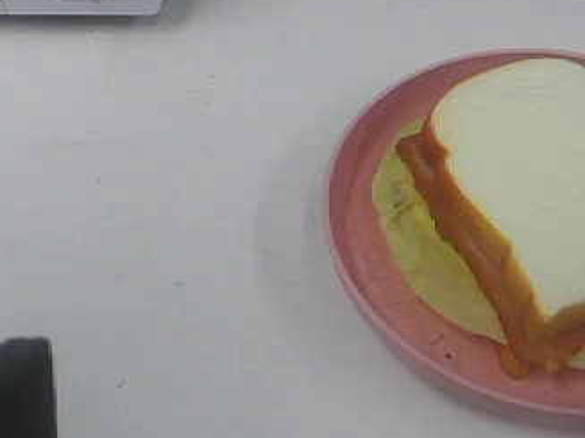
The sandwich seen at (571,202) appears at a camera distance of 15.0 inches.
The image puts the round pink plate seen at (374,265) at a depth of 16.3 inches.
Relative to the camera, the point at (251,188) sits at a depth of 18.1 inches.
The camera sees the point at (448,401) at a depth of 15.0 inches.
Between the point at (573,70) and the point at (537,231), the one that lies farther from the camera is the point at (573,70).
